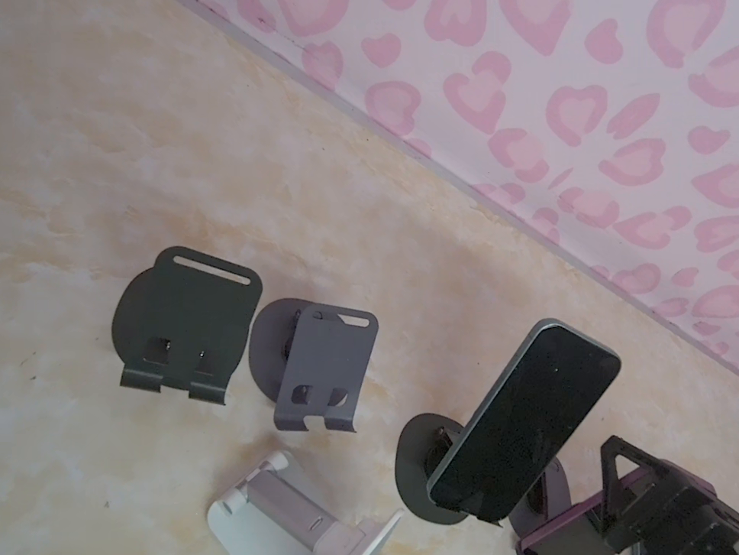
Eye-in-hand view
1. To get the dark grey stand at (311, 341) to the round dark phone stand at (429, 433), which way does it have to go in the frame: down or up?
Down
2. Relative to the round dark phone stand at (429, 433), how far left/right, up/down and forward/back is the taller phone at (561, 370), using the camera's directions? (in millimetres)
Right 84 millimetres, up 57 millimetres, back 105 millimetres
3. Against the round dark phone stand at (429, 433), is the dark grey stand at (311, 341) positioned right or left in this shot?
Left
